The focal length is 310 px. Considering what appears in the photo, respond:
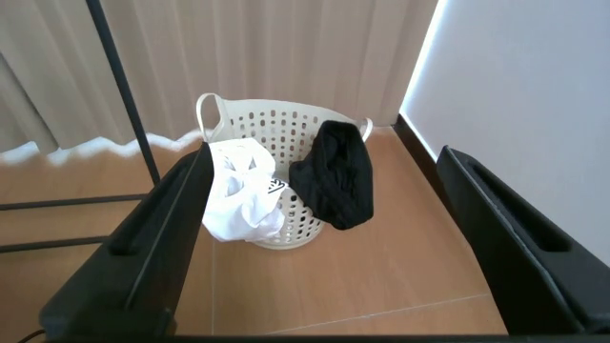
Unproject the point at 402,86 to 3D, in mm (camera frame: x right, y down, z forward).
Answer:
(421, -367, 1320)

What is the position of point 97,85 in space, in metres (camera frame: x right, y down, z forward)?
(-0.704, -0.297, 1.043)

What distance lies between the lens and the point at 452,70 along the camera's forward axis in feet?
3.50

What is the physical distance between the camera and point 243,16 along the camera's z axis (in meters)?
1.02

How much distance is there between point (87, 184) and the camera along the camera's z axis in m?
1.08

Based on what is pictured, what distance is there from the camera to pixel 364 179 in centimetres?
69.8

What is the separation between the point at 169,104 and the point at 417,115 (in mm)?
992

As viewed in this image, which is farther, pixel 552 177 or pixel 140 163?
pixel 140 163

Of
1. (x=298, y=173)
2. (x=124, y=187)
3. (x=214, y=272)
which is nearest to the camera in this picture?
(x=298, y=173)

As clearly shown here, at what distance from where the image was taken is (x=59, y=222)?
0.97 m

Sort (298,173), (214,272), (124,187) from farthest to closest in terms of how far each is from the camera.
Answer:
(124,187), (214,272), (298,173)

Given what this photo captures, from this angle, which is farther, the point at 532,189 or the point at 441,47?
the point at 441,47

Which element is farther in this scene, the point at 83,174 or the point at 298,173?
the point at 83,174

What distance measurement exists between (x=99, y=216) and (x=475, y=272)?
1204mm

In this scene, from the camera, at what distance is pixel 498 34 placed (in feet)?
2.85

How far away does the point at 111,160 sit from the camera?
1.18m

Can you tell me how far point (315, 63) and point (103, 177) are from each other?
0.89 m

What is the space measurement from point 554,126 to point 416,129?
59.8cm

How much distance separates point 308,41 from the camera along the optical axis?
1.12 m

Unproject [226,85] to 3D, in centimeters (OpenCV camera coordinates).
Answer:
(-29.4, -32.9, 116.9)

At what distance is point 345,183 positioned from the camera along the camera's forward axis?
0.69 metres

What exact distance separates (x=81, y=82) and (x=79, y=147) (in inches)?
11.69

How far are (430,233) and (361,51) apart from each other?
2.343 feet
